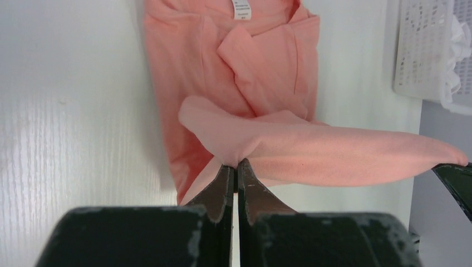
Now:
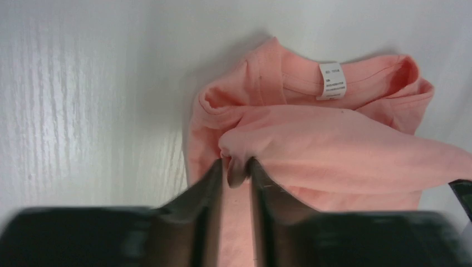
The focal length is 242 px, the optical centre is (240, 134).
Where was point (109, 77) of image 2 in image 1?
out of view
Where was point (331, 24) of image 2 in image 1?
out of view
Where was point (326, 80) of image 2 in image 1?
[234, 3]
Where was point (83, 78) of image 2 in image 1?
out of view
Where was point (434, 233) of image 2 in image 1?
on the gripper
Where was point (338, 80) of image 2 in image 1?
[243, 3]
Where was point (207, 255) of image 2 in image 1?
on the gripper
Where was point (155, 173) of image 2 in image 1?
[123, 58]
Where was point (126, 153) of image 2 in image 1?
[102, 39]
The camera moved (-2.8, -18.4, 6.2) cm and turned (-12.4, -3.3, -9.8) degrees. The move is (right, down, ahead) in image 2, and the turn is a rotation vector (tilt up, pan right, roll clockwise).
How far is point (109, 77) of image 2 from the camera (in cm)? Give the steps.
Match in image 1: out of view, so can't triangulate
Depth by eye ≈ 14.3 cm
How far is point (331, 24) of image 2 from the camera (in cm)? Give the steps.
Match in image 1: out of view, so can't triangulate
Depth by eye ≈ 19.8 cm
